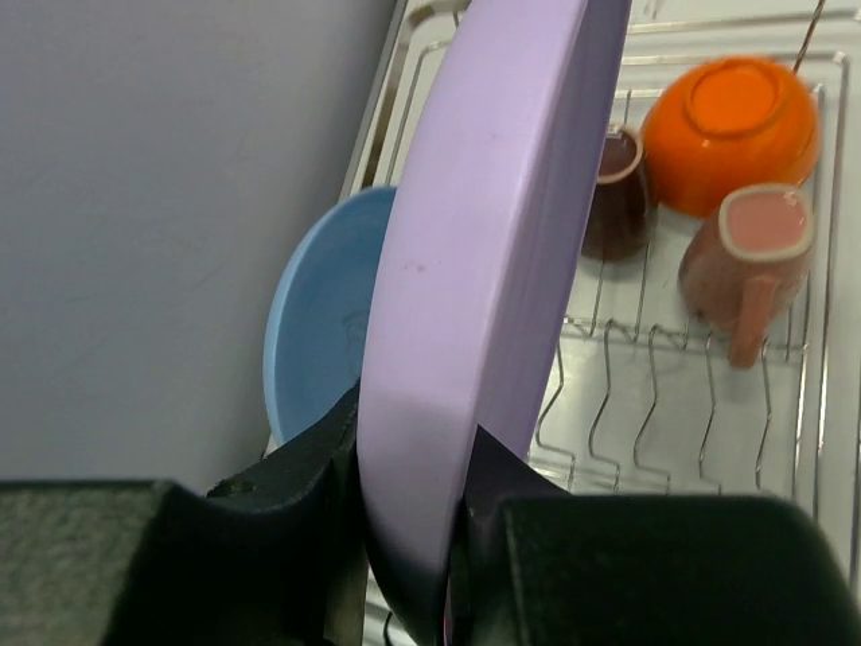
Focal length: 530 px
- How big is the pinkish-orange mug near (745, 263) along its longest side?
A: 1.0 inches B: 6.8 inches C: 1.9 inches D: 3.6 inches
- D
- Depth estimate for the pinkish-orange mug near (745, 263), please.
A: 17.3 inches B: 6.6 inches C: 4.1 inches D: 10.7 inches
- D
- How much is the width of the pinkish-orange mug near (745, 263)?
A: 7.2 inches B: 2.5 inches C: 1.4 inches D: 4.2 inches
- B
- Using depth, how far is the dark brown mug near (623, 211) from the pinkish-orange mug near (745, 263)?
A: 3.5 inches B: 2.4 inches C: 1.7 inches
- A
